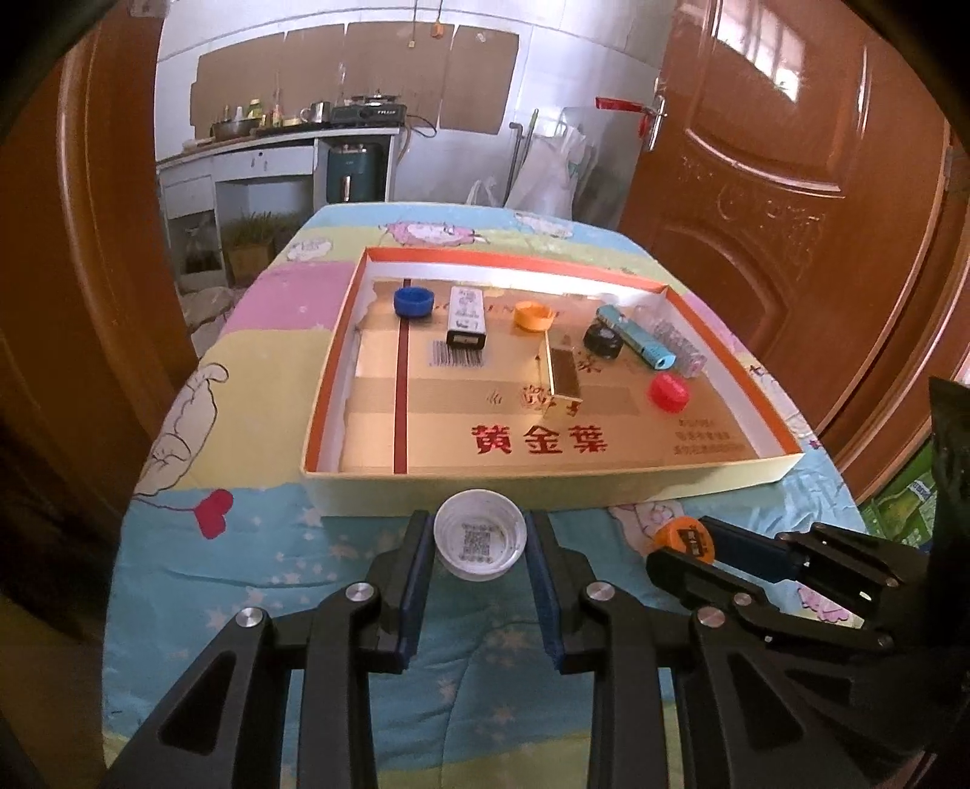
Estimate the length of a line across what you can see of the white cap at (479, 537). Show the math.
Actual size ≈ 3.0 cm
Opposite edges: (479, 489), (479, 580)
Apparent size = 580 - 489 = 91 px
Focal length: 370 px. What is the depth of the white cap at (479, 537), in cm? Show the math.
Depth = focal length · actual size / apparent size = 370 · 3.0 / 91 = 12.2 cm
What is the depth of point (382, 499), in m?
0.142
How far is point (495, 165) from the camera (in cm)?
164.6
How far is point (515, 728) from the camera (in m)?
0.103
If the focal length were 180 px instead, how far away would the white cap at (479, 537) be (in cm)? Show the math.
Depth = focal length · actual size / apparent size = 180 · 3.0 / 91 = 5.9 cm
